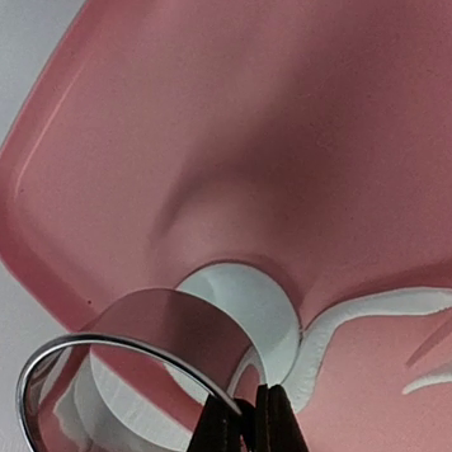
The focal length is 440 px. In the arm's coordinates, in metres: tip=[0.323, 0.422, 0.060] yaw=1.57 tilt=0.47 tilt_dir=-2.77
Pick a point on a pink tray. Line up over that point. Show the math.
Pink tray: at (328, 81)
Going straight down, the gripper lands at: (264, 400)
Error right in the picture ≈ 0.013 m
Error up in the picture ≈ 0.084 m
Picture right, in the arm's axes = (cos(yaw), sin(yaw)) = (cos(1.57), sin(1.57)) = (0.001, 1.000)
Picture up, in the arm's axes = (-sin(yaw), cos(yaw)) = (-1.000, 0.001)
Move = error right × picture right + error up × picture up = 0.013 × (0.001, 1.000) + 0.084 × (-1.000, 0.001) = (-0.084, 0.013) m
Goal = tip + move = (0.323, 0.422) + (-0.084, 0.013) = (0.239, 0.435) m
Distance to move = √((-0.084)² + 0.013²) = 0.085 m
Lined up before the move (within 0.02 m)? 0.085 ≥ 0.02, so no
